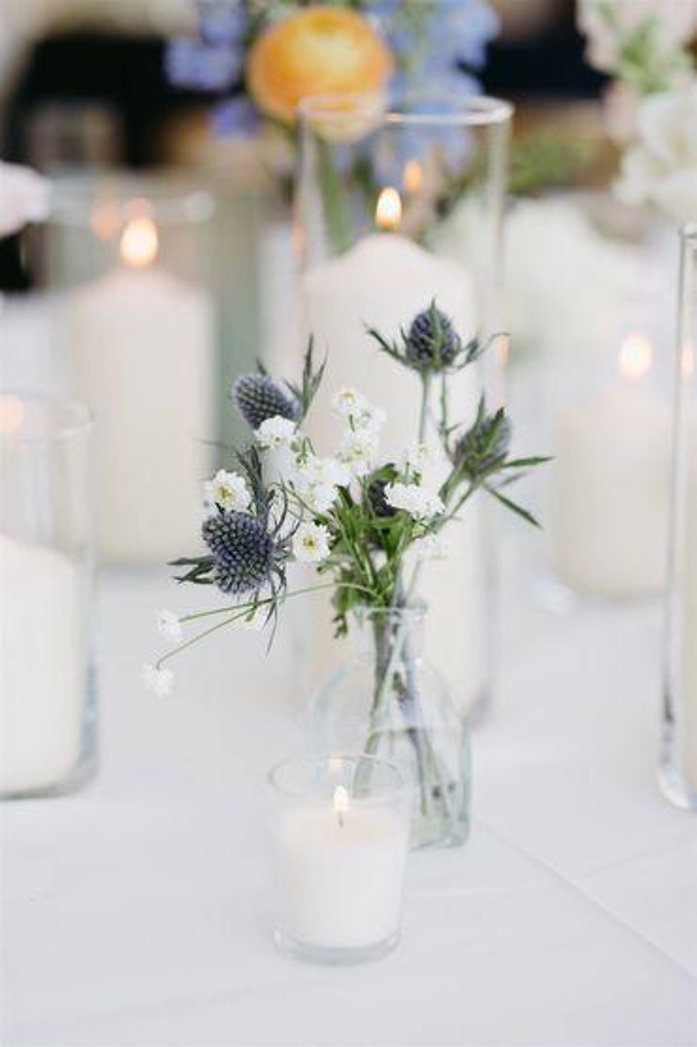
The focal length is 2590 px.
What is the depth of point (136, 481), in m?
1.236
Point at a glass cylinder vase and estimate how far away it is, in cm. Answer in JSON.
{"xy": [383, 275], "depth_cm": 99.2}
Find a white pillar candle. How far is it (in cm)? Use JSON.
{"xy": [360, 364], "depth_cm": 99.3}
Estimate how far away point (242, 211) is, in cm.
135.1
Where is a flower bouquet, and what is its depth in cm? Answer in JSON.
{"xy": [358, 545], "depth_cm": 86.6}
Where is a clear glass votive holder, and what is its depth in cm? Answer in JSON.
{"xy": [340, 857], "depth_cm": 82.9}
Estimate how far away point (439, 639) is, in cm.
103.8
